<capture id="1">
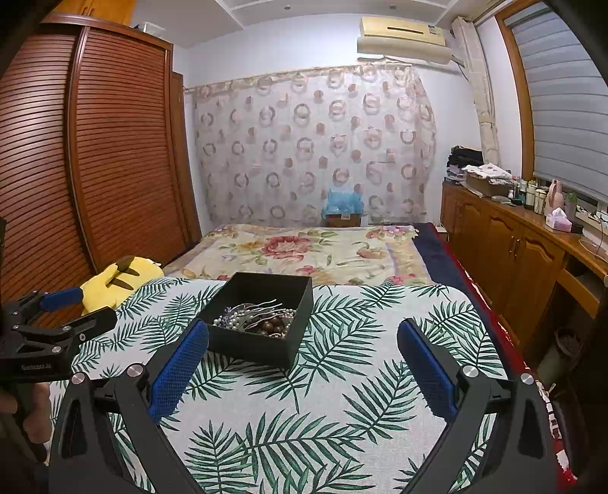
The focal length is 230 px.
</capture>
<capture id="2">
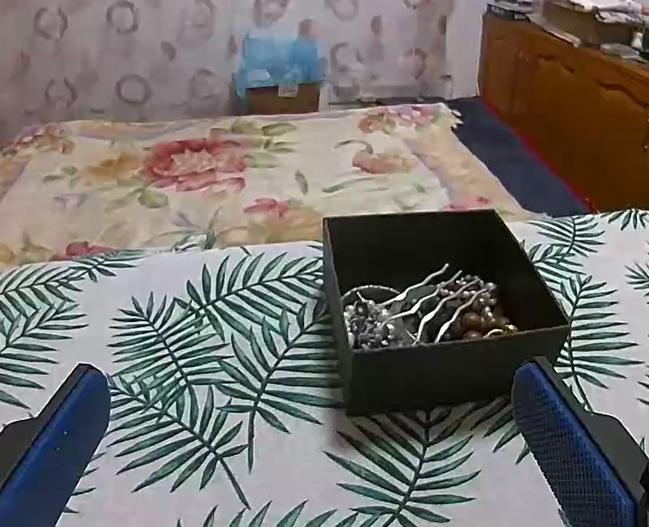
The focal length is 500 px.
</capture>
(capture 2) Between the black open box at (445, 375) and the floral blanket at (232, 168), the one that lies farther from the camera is the floral blanket.
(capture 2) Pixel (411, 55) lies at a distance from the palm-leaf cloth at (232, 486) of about 2.17 m.
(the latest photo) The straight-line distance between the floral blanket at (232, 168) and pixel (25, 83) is 1.35 m.
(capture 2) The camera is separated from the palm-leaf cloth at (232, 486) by 0.24 m.
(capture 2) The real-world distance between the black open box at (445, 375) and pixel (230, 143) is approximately 1.13 m.
